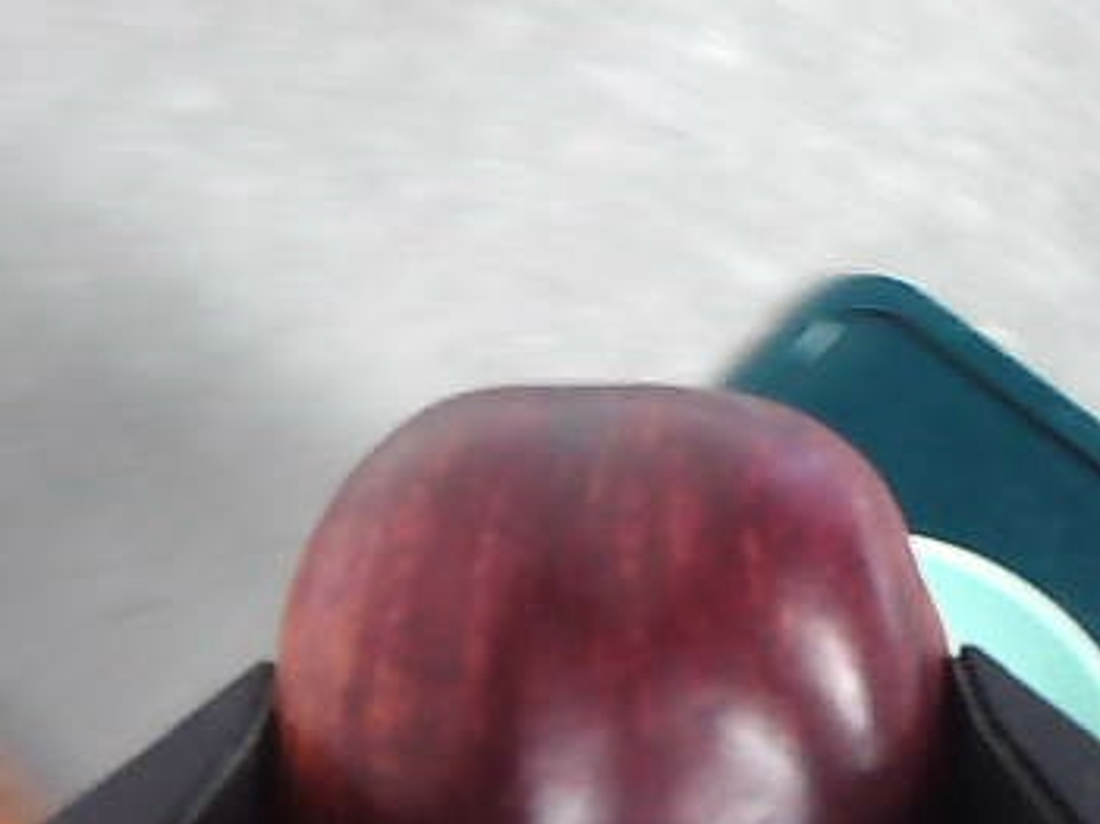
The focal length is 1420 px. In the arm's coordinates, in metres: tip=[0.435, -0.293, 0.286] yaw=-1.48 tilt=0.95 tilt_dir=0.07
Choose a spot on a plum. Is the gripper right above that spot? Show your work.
Plum: at (617, 746)
Spot straight below the gripper: (635, 697)
Offset right in the picture ≈ -0.002 m
Offset up in the picture ≈ -0.012 m
Picture right, in the arm's axes = (cos(yaw), sin(yaw)) = (cos(-1.48), sin(-1.48)) = (0.091, -0.996)
Picture up, in the arm's axes = (-sin(yaw), cos(yaw)) = (0.996, 0.091)
Move = offset right · picture right + offset up · picture up = -0.002 · (0.091, -0.996) + (-0.012) · (0.996, 0.091) = (-0.012, 0.001) m
Target = tip + move = (0.435, -0.293) + (-0.012, 0.001) = (0.423, -0.292) m
Distance to move = √((-0.012)² + 0.001²) = 0.012 m
Lined up (within 0.02 m)? 0.012 < 0.02, so yes
